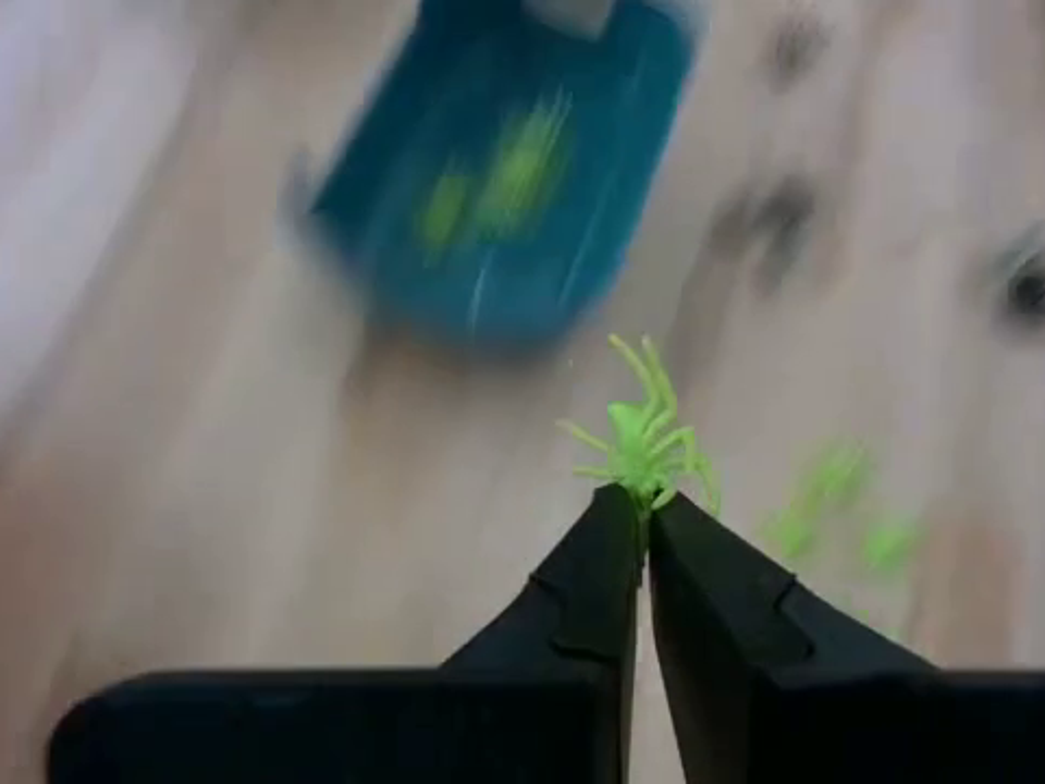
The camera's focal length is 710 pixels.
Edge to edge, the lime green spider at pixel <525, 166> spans 26 mm.
